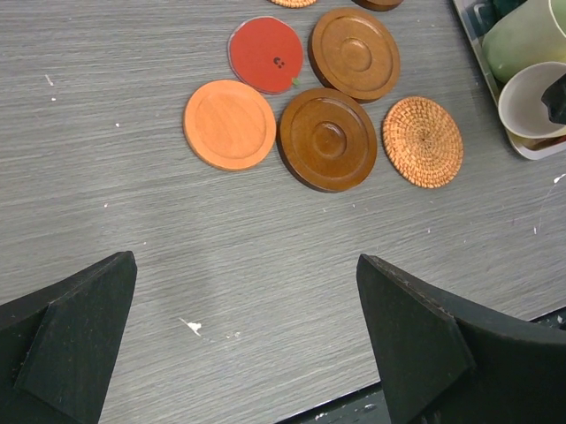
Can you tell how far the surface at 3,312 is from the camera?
Around 8.1 cm
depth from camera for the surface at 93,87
Around 32.3 cm
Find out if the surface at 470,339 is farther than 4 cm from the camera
Yes
